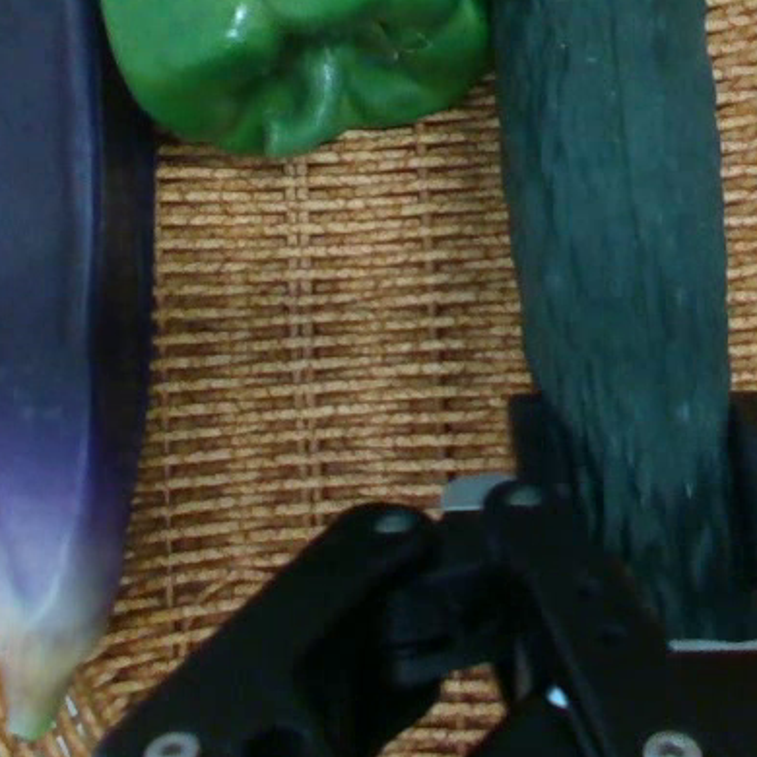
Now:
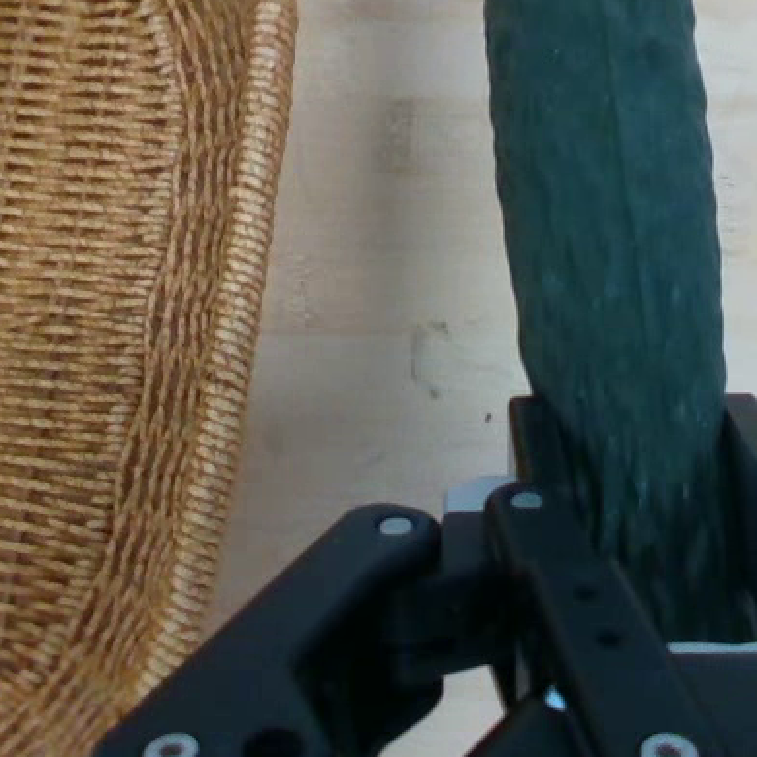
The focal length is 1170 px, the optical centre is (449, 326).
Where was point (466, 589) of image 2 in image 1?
moved
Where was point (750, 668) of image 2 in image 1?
on the gripper
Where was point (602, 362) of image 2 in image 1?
moved
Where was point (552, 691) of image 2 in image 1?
on the gripper
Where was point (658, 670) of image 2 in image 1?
on the gripper
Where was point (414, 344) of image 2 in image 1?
out of view
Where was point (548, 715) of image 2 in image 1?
on the gripper
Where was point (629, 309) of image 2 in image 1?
moved
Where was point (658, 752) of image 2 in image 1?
on the gripper
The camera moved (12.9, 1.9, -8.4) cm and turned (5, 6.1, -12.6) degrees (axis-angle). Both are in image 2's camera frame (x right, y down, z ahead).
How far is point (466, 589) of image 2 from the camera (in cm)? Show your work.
Match in image 1: it moved, so can't triangulate
Depth ≈ 14.4 cm
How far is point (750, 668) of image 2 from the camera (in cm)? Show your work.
Match in image 1: it moves with the camera, so can't triangulate
Depth ≈ 11.7 cm
